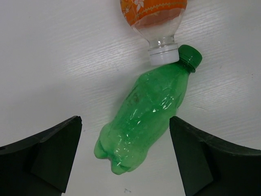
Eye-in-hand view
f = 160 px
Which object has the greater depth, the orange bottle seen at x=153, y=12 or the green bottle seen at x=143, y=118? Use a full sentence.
Comparing how far the orange bottle seen at x=153, y=12 and the green bottle seen at x=143, y=118 are from the camera, the farther is the green bottle.
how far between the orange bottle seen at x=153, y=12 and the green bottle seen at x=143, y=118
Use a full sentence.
As the crow flies, the orange bottle seen at x=153, y=12 to the green bottle seen at x=143, y=118 is 9.8 centimeters.
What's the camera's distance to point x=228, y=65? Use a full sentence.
Point x=228, y=65 has a depth from the camera of 19.5 centimeters.
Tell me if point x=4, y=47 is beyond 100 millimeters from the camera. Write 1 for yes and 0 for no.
1
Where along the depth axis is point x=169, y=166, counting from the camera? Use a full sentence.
From where the picture was taken, point x=169, y=166 is about 24.1 centimeters away.
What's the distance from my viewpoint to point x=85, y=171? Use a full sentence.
Point x=85, y=171 appears at a camera distance of 25.7 centimeters.
